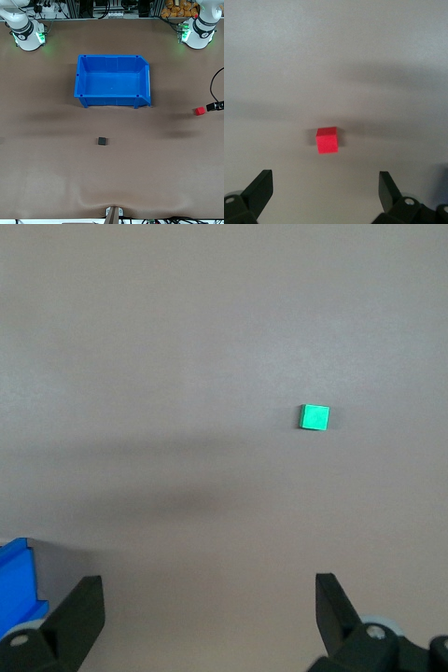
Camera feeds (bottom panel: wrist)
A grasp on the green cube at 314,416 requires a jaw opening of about 4.2 cm.
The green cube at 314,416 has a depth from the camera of 53.9 cm.
